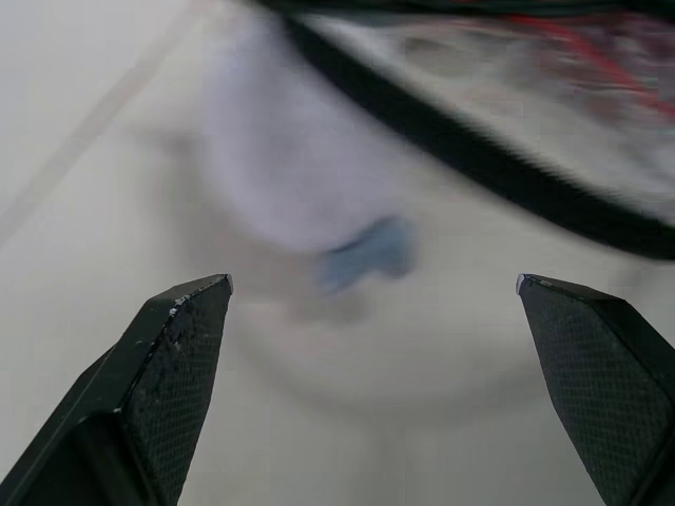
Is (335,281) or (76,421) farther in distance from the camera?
(335,281)

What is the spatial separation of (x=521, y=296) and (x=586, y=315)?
0.03 meters

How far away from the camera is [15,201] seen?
17.2cm

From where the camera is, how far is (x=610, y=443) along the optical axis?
0.226 feet

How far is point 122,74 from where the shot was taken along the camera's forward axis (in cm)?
20.2

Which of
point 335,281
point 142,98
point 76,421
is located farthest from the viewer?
point 142,98

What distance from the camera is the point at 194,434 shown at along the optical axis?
3.00 inches

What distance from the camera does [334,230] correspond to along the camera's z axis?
0.535ft

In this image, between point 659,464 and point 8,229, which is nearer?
point 659,464

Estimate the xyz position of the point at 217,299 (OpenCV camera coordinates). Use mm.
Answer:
(-27, 10, 93)

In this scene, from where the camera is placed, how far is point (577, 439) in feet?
0.26

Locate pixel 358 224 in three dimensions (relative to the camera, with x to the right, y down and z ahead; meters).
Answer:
(0.008, -0.013, 0.164)

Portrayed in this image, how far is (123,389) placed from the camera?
2.27 inches

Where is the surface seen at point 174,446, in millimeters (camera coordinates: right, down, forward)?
(-27, 31, 68)

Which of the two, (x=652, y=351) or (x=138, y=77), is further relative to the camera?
(x=138, y=77)

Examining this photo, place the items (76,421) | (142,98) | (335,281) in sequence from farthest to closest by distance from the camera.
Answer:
(142,98)
(335,281)
(76,421)

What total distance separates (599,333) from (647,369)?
0.036 ft

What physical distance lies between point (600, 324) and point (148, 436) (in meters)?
0.07

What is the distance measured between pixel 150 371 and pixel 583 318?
0.244 feet

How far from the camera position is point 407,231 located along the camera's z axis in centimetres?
16.3

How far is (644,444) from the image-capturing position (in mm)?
60
